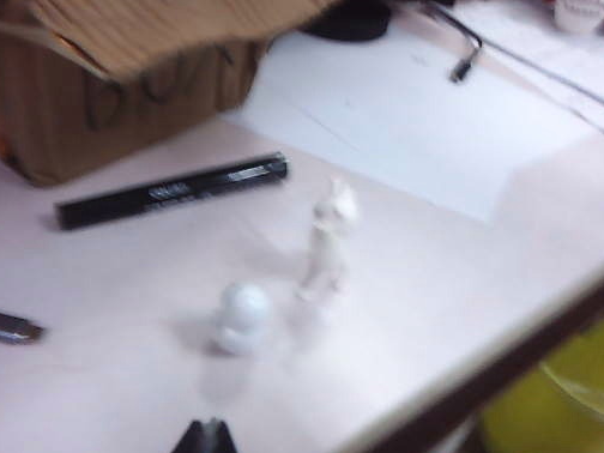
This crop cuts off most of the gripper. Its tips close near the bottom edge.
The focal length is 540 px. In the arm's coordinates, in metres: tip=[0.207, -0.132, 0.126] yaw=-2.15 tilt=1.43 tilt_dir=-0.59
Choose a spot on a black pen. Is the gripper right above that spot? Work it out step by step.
Black pen: at (173, 189)
Spot straight below the gripper: below the image
Gap right in the image ≈ -0.038 m
Gap up in the image ≈ 0.207 m
Image right, in the arm's axes = (cos(yaw), sin(yaw)) = (cos(-2.15), sin(-2.15)) = (-0.547, -0.837)
Image up, in the arm's axes = (-sin(yaw), cos(yaw)) = (0.837, -0.547)
Move = gap right × image right + gap up × image up = -0.038 × (-0.547, -0.837) + 0.207 × (0.837, -0.547) = (0.194, -0.081) m
New position = tip + move = (0.207, -0.132) + (0.194, -0.081) = (0.401, -0.213) m
Distance to move = √(0.194² + (-0.081)²) = 0.210 m
Lined up (within 0.02 m)? 0.210 ≥ 0.02, so no
